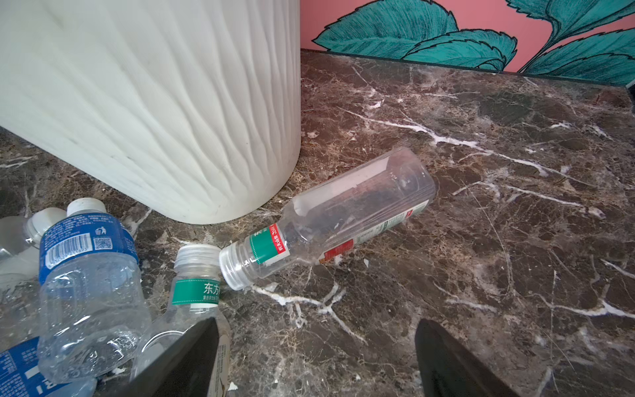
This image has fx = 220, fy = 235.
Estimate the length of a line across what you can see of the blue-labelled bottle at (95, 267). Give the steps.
True size ≈ 15.8 cm
Opposite edges: (93, 377), (97, 199)
Size in pixels = √((97 - 93)² + (377 - 199)²) = 178 px
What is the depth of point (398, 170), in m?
0.21
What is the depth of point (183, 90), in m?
0.12
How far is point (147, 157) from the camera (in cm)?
14.1
